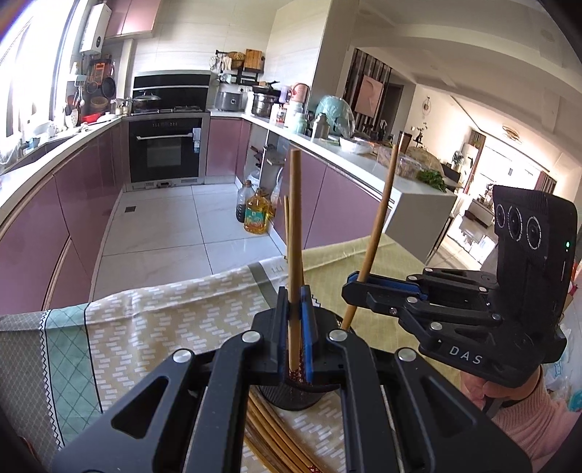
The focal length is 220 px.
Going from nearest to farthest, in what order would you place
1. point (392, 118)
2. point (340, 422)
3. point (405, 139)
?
point (340, 422) → point (405, 139) → point (392, 118)

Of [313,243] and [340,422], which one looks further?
[313,243]

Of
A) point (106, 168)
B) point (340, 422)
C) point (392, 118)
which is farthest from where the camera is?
point (392, 118)

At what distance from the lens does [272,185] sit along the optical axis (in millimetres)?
1727

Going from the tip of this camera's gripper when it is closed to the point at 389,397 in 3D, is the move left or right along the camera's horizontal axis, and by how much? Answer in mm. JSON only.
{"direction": "right", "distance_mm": 35}

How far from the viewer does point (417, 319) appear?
0.356 feet

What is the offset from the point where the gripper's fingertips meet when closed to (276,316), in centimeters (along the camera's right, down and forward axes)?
(-0.7, 0.0, -3.8)

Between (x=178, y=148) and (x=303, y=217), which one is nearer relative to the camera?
(x=303, y=217)

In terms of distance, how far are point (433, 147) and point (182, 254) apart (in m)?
5.531

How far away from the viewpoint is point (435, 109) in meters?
3.715

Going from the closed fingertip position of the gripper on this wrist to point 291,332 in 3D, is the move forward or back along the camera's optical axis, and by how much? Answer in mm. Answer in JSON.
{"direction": "back", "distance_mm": 22}

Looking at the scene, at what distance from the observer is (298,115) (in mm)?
1365

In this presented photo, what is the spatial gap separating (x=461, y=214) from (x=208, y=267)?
518.2cm

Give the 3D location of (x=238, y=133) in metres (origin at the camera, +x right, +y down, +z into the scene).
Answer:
(-0.557, -1.046, 2.087)

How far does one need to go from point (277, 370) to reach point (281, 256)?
327 mm

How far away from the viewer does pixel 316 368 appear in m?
0.067

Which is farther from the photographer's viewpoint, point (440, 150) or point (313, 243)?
point (440, 150)

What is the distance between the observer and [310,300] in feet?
0.342

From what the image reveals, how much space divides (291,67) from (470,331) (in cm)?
228.0

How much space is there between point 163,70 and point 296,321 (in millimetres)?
2718

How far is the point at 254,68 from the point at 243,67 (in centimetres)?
12.8

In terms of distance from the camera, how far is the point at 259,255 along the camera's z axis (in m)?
1.531

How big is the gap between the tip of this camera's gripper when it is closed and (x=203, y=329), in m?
0.192

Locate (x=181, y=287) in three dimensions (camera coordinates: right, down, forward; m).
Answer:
(-0.156, 0.073, 0.282)

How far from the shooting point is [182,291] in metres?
0.277

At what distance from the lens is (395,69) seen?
9.830 ft

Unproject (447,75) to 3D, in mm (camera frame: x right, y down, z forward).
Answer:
(2550, -2637, 2278)
